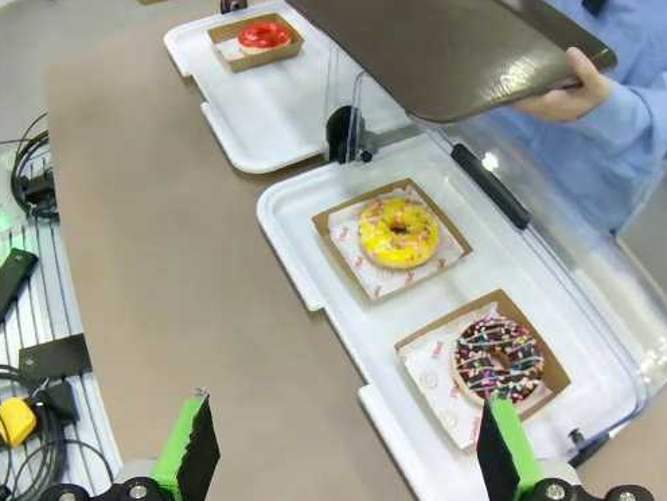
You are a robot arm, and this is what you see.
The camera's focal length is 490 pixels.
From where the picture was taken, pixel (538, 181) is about 15.3 inches away.
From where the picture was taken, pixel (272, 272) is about 21.9 inches away.
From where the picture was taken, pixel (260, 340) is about 19.9 inches away.
